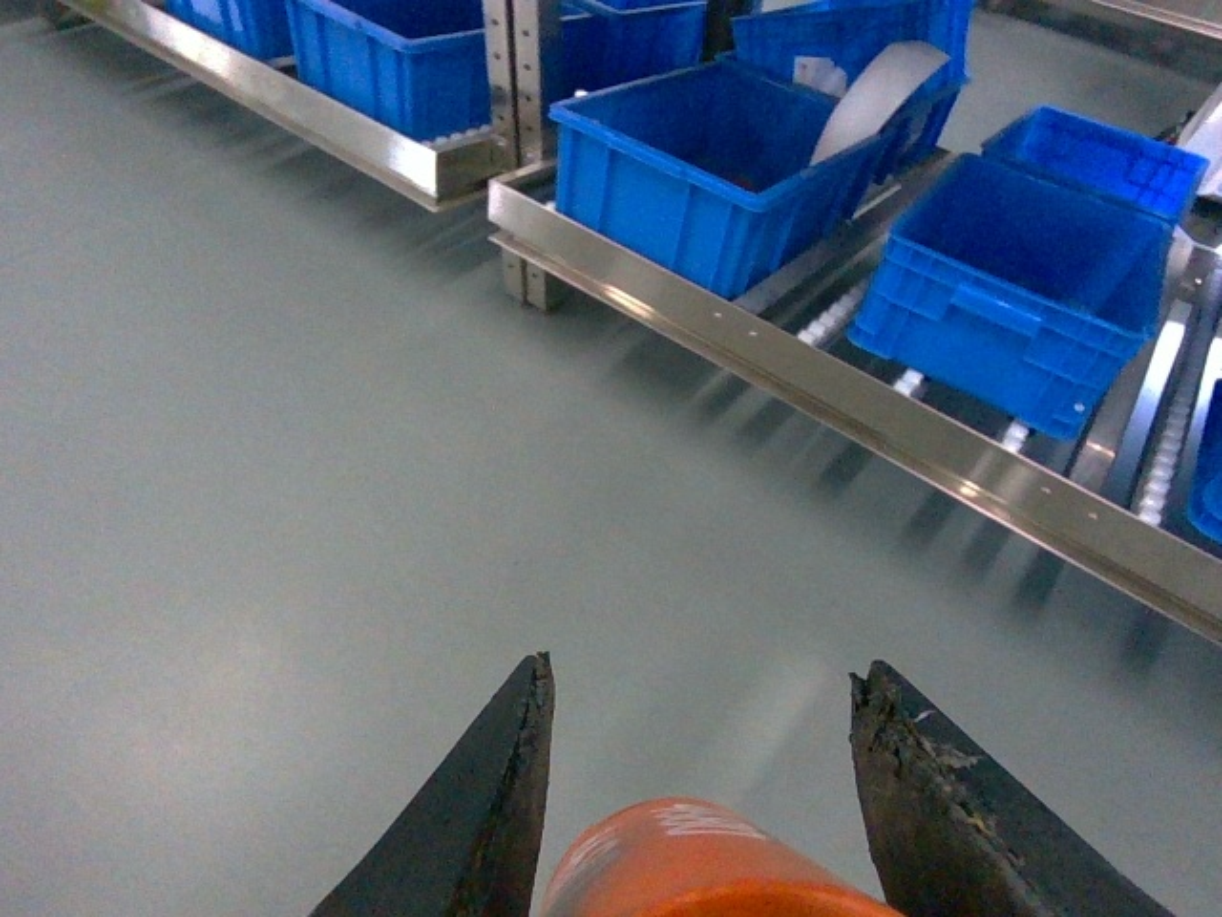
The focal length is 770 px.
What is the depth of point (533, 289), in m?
1.541
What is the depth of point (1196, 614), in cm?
87.8
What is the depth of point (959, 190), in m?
1.243
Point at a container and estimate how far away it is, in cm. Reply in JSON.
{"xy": [718, 199], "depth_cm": 98.5}
